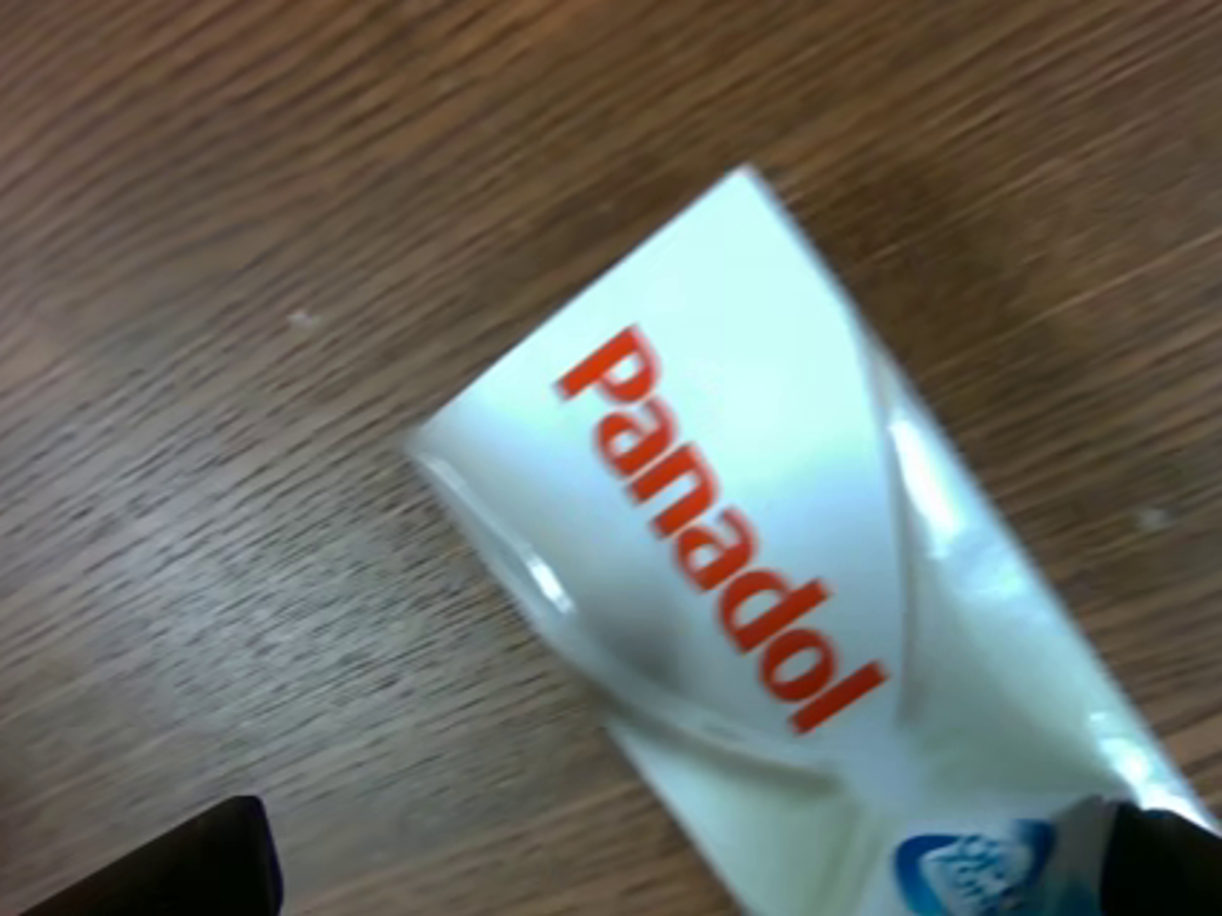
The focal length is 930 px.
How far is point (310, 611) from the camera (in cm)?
14.0
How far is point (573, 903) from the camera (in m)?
0.138
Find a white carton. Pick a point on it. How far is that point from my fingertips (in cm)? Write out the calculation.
Where the fingertips would meet: pixel (713, 847), depth ≈ 9.5 cm
White carton: pixel (745, 542), depth ≈ 9.7 cm
Ahead = object depth − fingertip depth = 9.7 − 9.5 = 0.2 cm
Right of the fingertips ≈ 0.3 cm
Down from the fingertips ≈ -3.1 cm
Distance = √(ahead² + right² + down²) = √(0.2² + 0.3² + (-3.1)²) = 3.1 cm
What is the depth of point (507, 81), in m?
0.126
